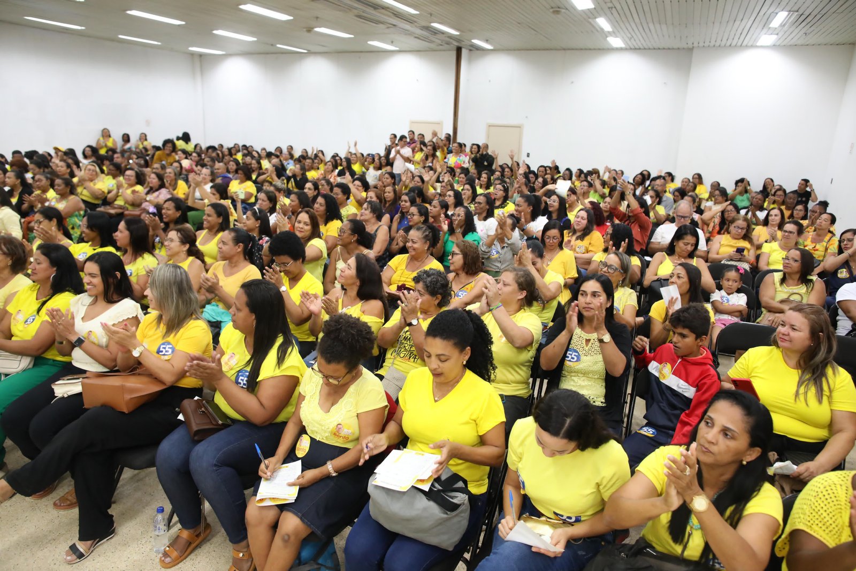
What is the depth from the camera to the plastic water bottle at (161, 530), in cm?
257.6
